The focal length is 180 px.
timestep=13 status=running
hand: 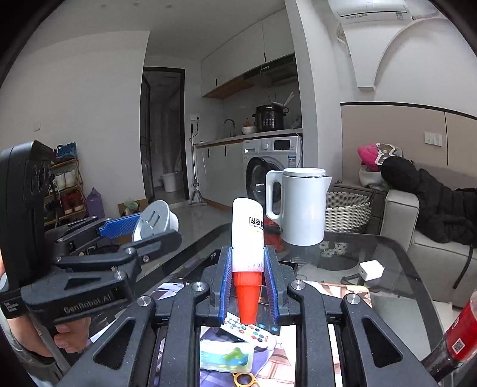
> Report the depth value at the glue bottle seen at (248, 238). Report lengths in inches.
4.6 in
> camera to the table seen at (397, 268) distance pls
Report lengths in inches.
13.3 in
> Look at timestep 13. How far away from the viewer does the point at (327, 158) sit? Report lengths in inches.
49.8 in
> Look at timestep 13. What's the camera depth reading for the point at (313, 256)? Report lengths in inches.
18.0 in
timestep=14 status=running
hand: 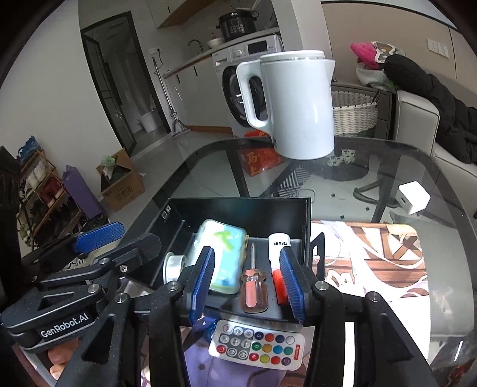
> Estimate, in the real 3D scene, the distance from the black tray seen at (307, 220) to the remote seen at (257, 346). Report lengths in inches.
4.9 in
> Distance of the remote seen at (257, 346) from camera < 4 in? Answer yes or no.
no
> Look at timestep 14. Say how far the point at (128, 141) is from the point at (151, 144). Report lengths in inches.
16.9 in
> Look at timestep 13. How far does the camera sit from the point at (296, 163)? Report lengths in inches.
49.6 in
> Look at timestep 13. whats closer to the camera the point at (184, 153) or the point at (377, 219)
the point at (377, 219)
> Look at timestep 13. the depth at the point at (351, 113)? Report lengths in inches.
50.8 in
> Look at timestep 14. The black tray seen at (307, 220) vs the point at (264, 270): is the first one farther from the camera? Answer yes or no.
no
